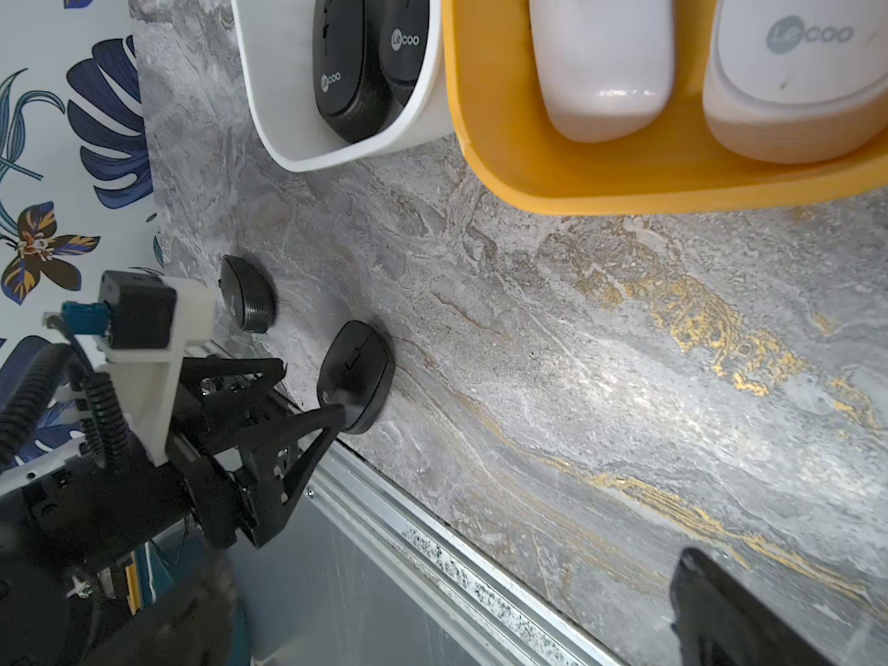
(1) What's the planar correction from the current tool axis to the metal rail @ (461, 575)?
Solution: You'd move 0.1 cm left and 22.0 cm down.
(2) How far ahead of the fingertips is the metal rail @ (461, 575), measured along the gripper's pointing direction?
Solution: 15.8 cm from the fingertips.
